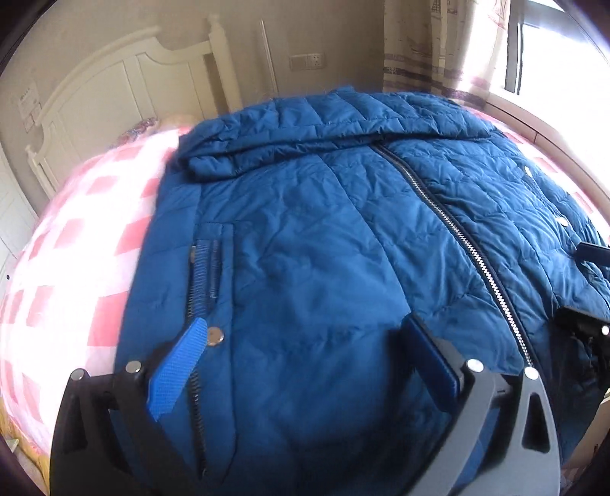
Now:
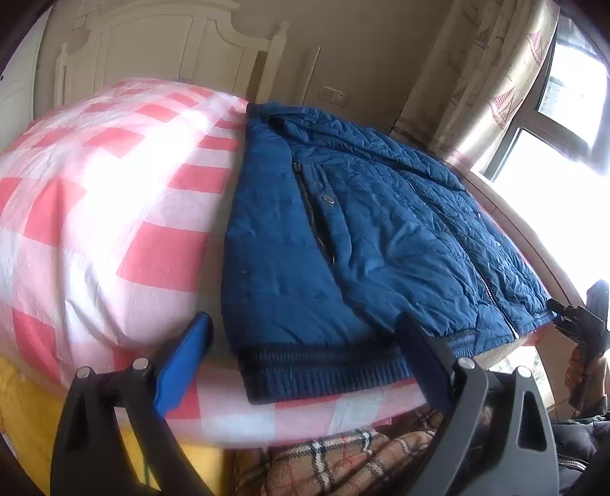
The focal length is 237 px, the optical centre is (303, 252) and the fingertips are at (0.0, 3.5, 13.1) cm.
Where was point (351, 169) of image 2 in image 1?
[282, 208]
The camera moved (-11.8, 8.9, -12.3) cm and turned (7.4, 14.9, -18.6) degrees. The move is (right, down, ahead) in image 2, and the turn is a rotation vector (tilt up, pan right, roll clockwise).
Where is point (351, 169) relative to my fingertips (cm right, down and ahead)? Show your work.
Match in image 1: (282, 208)
Lens distortion: small
Corrected for the turn = (282, 208) rotated by (-7.4, -14.9, 18.6) degrees = (230, 223)
Parallax in x = 230 - 351 = -121 px
Pixels from centre = 230 - 303 = -73 px
Depth = (focal length × move right - pixels from centre × move ahead) / parallax = (237 × (-11.8) - (-73) × (-12.3)) / (-121) = (-2796.6 - 897.9) / (-121) = -3694.5 / (-121) = 30.5 cm
Right of the camera ≈ 6.5 cm
Down from the camera ≈ -11.4 cm
From the fingertips = (right, down, depth) - fingertips = (6.5, -11.4, 30.5) - (0.0, 3.5, 13.1) = (6.5, -14.9, 17.4) cm
Between the fingers? no
